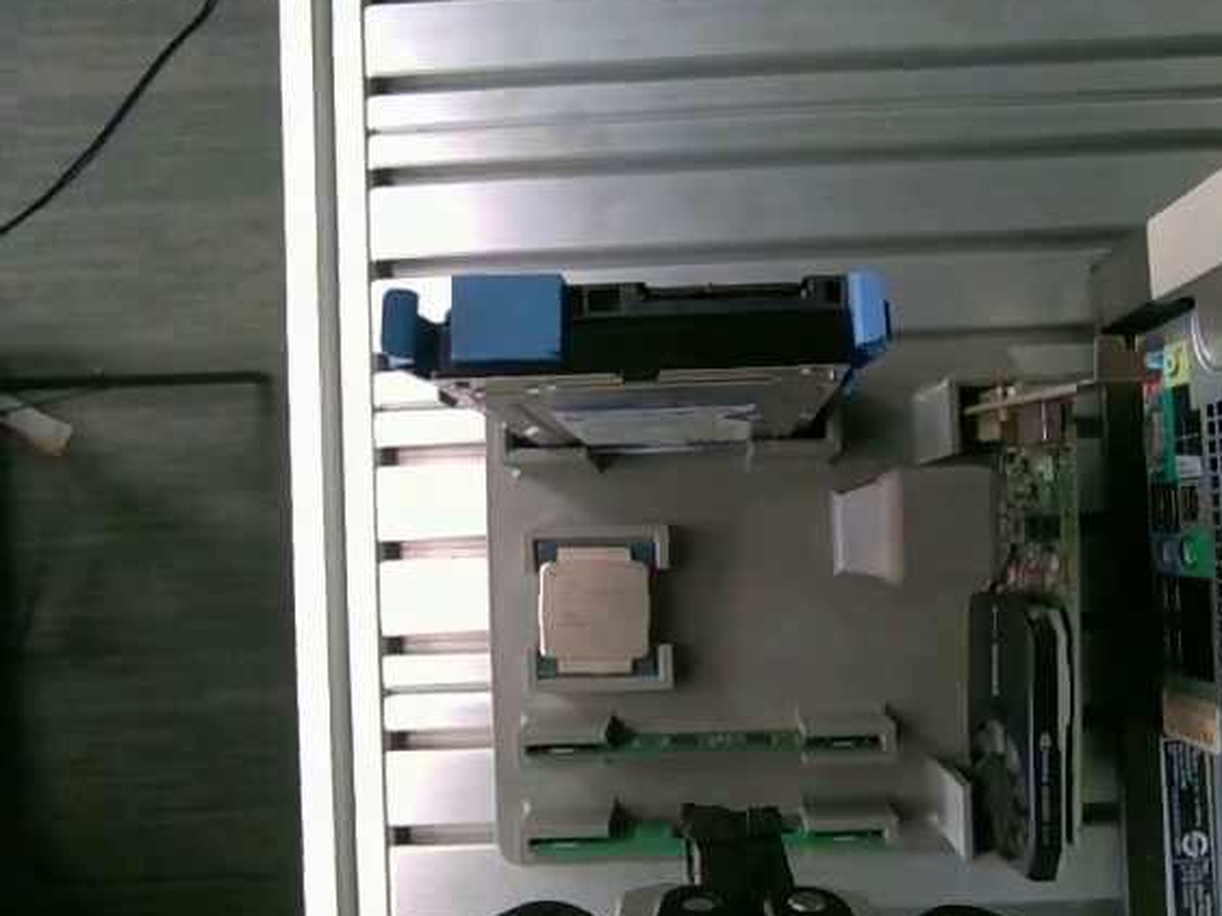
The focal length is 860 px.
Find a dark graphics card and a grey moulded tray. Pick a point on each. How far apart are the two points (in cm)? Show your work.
Dark graphics card: at (1025, 728), depth ≈ 27.7 cm
Grey moulded tray: at (739, 617), depth ≈ 34.7 cm
Offset in the image plane ≈ 9.4 cm
Depth offset = 34.7 - 27.7 = 7.0 cm
Total distance = √(offset in the image plane² + depth offset²) = √(9.4² + 7.0²) = 11.7 cm
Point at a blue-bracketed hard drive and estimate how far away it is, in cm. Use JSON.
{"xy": [641, 387], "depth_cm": 21.3}
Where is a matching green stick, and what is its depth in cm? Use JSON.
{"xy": [706, 739], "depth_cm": 33.8}
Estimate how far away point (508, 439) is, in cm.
31.4
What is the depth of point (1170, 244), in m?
0.286
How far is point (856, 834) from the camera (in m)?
0.326
